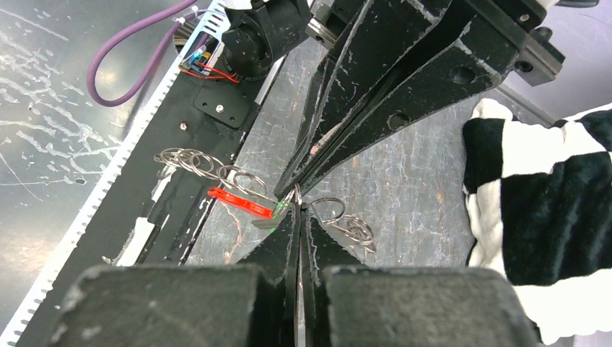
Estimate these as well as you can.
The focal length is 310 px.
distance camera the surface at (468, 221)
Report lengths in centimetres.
About 54.2 cm
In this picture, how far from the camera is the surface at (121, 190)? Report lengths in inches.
About 14.6 in
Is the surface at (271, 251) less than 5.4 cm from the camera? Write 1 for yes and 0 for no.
0
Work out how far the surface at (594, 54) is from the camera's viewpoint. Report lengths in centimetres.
About 56.5 cm
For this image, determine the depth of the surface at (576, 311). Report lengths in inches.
About 16.8 in
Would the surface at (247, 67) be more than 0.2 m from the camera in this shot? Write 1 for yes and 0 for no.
1
